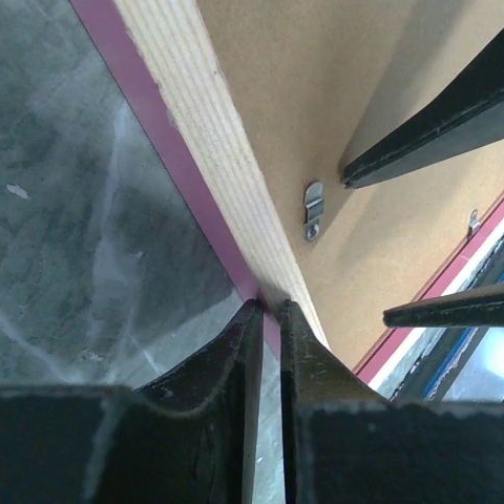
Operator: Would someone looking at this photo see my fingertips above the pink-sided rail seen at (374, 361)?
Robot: Yes
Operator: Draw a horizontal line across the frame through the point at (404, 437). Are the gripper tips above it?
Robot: Yes
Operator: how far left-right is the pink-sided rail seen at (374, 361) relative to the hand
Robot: Right: 2.0 inches
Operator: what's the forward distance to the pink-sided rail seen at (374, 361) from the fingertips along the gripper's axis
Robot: 1.1 inches
